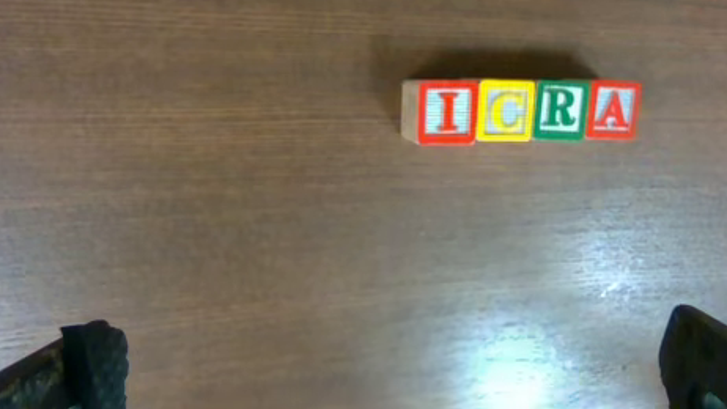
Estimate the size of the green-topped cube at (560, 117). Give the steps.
True size ≈ 3.0 cm
Endpoints: (559, 140), (563, 80)
Apparent size = sqrt((563 - 559)^2 + (140 - 80)^2) = 60 px
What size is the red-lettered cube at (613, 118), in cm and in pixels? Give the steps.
True size ≈ 3.1 cm
Endpoints: (611, 140), (617, 80)
Apparent size = sqrt((617 - 611)^2 + (140 - 80)^2) = 60 px
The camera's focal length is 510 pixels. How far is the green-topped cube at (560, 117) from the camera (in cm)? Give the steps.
Depth = focal length * true size / apparent size = 510 * 3.0 / 60 = 25.5 cm
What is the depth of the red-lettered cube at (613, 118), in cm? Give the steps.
Depth = focal length * true size / apparent size = 510 * 3.1 / 60 = 26.4 cm
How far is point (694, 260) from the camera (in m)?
0.33
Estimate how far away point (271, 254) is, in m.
0.27
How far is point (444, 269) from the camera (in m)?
0.29
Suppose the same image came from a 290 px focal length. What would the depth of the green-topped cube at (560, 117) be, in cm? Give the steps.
Depth = focal length * true size / apparent size = 290 * 3.0 / 60 = 14.5 cm
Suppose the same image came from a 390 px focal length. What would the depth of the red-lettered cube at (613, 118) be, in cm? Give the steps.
Depth = focal length * true size / apparent size = 390 * 3.1 / 60 = 20.1 cm
